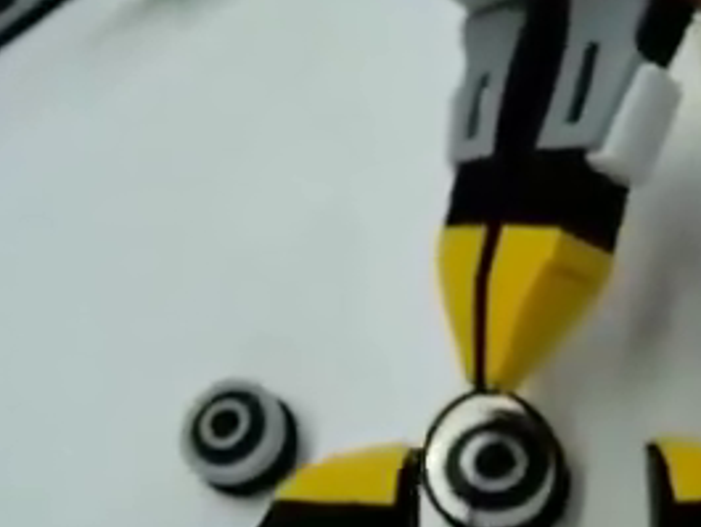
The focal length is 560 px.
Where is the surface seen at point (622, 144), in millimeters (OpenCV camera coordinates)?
(67, -29, 125)

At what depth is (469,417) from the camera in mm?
177

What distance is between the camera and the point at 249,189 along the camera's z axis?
1.065 feet

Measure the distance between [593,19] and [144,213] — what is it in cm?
28.8

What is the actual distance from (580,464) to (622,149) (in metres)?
0.104

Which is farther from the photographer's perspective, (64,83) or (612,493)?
(64,83)

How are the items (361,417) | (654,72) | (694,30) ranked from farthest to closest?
(694,30) > (361,417) > (654,72)

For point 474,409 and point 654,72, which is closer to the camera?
point 654,72

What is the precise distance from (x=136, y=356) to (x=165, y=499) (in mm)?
78

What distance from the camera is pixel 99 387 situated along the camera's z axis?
24.9 centimetres

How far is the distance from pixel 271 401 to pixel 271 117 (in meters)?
0.234

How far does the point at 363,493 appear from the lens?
0.318ft

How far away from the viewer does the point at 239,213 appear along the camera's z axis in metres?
0.311

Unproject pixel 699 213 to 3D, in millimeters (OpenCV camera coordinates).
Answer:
(157, -20, 219)

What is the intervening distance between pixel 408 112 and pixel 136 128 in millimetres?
239

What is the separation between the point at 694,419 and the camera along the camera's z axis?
160 mm

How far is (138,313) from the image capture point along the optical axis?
277 millimetres

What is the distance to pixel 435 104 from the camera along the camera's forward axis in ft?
1.105

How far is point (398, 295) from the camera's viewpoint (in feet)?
0.785

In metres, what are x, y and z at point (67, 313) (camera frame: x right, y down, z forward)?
(-0.165, 0.033, 0.295)

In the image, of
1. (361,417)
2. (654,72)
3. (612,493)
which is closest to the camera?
(654,72)

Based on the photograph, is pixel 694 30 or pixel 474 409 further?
pixel 694 30

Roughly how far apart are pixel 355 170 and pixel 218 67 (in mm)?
244
